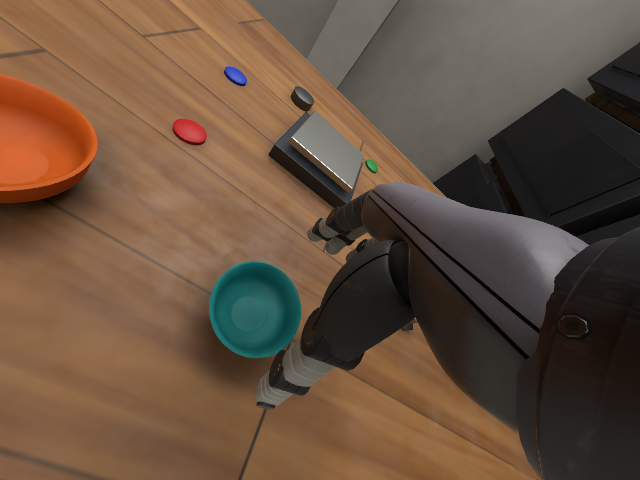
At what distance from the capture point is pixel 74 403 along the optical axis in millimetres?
151

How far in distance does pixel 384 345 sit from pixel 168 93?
1.457 feet

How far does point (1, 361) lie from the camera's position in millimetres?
143

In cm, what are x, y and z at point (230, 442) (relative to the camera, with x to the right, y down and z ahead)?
(-7.1, 16.0, 18.7)

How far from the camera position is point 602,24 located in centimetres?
163.0

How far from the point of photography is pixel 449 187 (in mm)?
2038

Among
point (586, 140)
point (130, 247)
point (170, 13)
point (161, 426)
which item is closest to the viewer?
point (161, 426)

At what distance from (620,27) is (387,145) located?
2386 millimetres

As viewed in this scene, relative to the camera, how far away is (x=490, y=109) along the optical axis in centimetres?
212.1

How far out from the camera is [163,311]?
0.200 metres

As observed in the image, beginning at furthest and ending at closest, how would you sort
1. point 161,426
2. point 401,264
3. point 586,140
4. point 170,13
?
point 586,140
point 170,13
point 161,426
point 401,264

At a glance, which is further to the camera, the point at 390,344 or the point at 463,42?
the point at 463,42

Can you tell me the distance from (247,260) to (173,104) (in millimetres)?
229

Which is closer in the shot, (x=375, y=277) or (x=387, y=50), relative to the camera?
(x=375, y=277)

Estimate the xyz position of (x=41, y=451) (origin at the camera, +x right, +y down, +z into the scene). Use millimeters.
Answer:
(-161, 122, 137)

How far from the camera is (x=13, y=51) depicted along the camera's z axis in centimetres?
22.5

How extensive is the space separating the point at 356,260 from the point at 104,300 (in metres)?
0.207

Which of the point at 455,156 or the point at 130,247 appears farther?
the point at 455,156

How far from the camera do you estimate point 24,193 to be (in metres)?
0.157

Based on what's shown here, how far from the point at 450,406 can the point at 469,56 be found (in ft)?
8.384

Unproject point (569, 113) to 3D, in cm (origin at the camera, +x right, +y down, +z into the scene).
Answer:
(157.5, -79.9, 149.5)

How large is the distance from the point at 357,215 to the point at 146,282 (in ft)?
0.620

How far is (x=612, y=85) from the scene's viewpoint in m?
1.367
